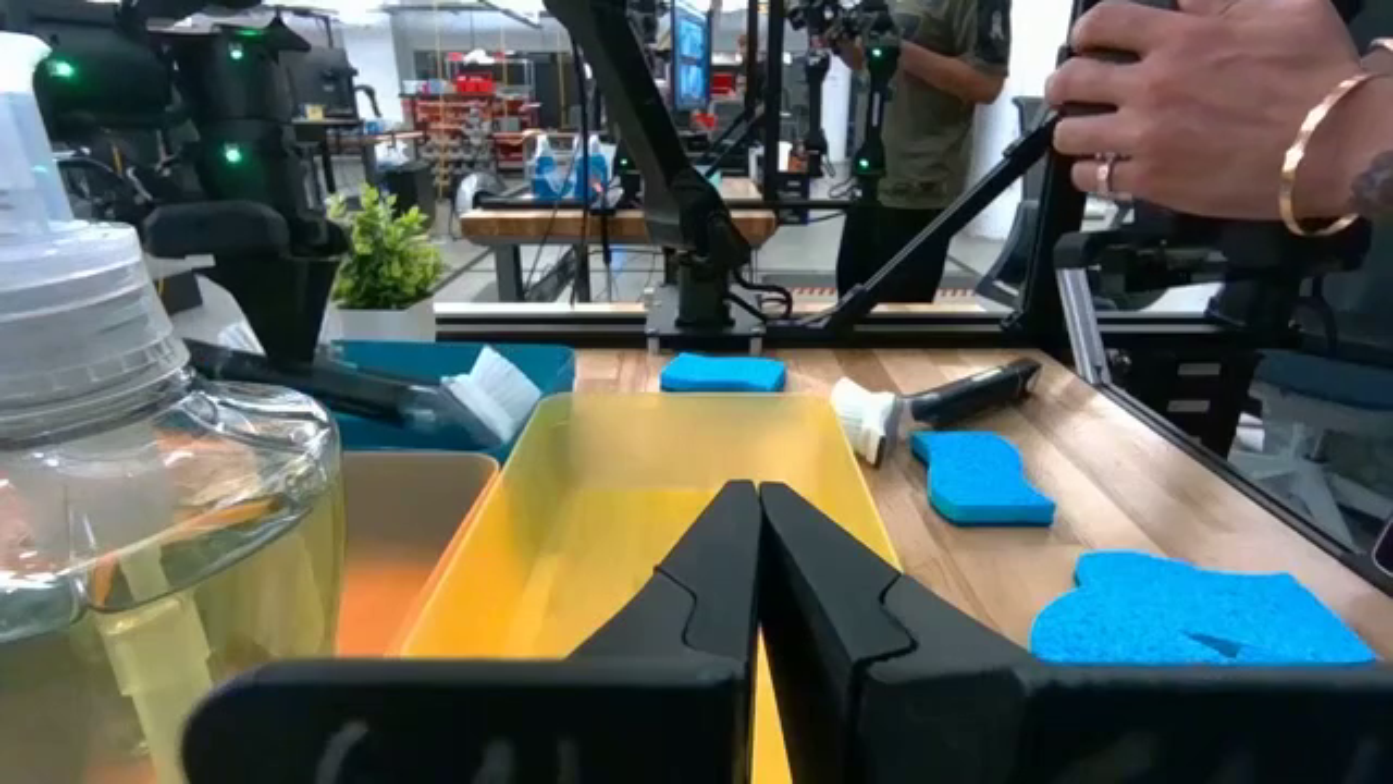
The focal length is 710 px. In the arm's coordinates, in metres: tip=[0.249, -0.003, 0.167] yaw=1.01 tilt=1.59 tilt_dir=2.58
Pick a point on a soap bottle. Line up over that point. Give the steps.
Soap bottle: pixel (131, 501)
Where the gripper would land: below the image
Error right in the image ≈ -0.170 m
Error up in the image ≈ 0.076 m
Image right, in the arm's axes = (cos(yaw), sin(yaw)) = (cos(1.01), sin(1.01)) = (0.532, 0.847)
Image up, in the arm's axes = (-sin(yaw), cos(yaw)) = (-0.847, 0.532)
Move = error right * image right + error up * image up = -0.170 * (0.532, 0.847) + 0.076 * (-0.847, 0.532) = (-0.155, -0.104) m
Goal = tip + move = (0.249, -0.003) + (-0.155, -0.104) = (0.094, -0.107) m
Distance to move = sqrt((-0.155)^2 + (-0.104)^2) = 0.187 m
Lined up before the move (within 0.02 m)? 0.187 >= 0.02, so no
